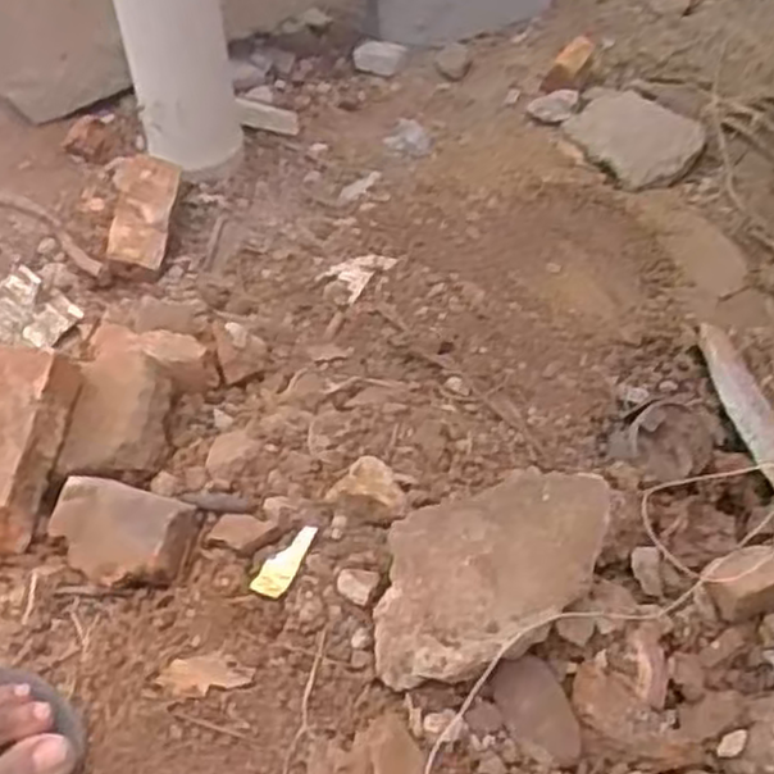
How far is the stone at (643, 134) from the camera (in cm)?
96.1
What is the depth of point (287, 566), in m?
0.63
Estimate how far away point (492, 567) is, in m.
0.57
